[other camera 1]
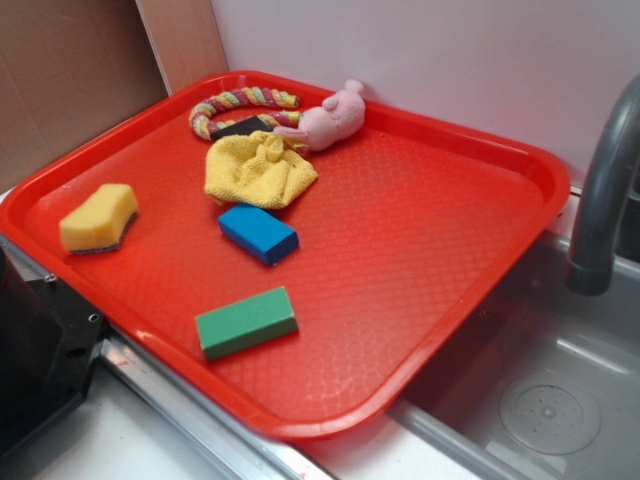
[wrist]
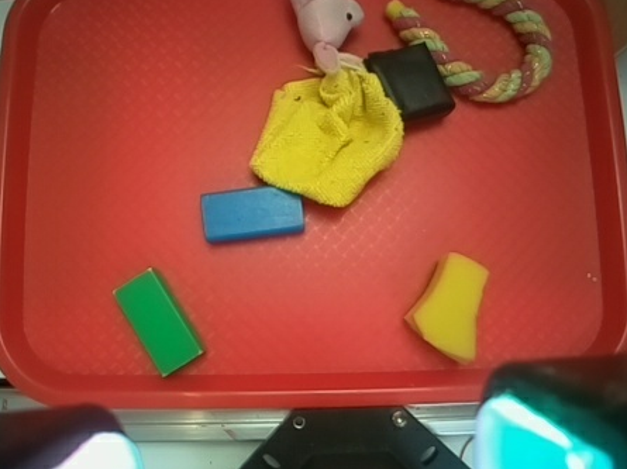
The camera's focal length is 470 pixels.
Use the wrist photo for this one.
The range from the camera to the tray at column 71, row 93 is 0.307 m.
